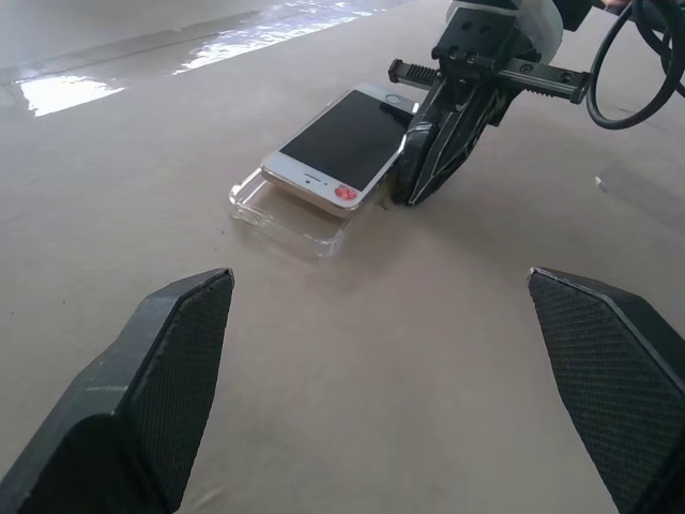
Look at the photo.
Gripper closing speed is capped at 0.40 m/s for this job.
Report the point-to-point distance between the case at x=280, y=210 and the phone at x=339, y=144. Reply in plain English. 2.0 in
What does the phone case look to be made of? Clear plastic
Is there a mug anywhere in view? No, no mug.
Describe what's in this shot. A white phone with a dark screen is tilted over a clear case on a tan surface, with a black robot gripper at its side and another gripper's two jaws open in the foreground.
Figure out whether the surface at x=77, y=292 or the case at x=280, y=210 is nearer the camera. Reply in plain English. the surface at x=77, y=292
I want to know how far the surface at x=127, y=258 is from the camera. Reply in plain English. I'd estimate 6.6 in.
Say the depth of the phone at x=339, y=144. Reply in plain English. It's about 8.8 in away.
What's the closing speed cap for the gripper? 0.40 m/s
